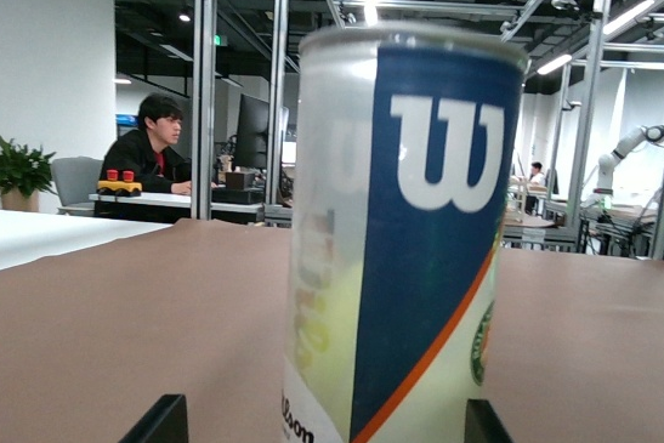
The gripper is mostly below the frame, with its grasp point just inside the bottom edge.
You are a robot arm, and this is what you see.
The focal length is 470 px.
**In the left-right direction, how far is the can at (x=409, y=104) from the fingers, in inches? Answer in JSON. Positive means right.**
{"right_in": 1.0}

